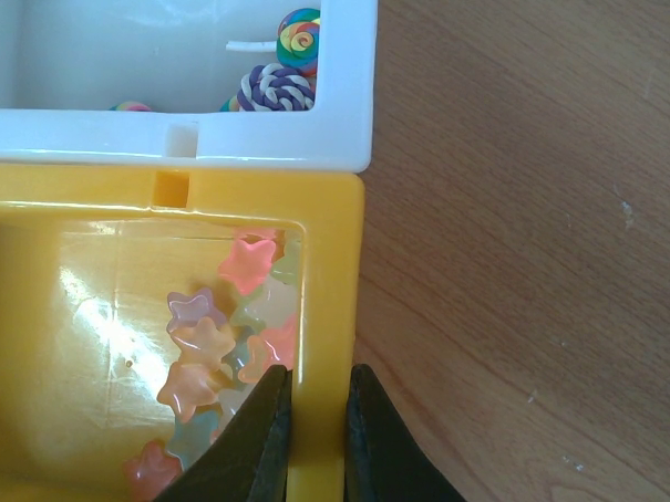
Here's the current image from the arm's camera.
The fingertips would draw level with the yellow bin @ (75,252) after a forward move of 0.07 metres.
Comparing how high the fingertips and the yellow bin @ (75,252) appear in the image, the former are lower.
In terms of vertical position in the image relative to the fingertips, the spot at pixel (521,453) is further down.
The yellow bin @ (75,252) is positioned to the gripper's left.
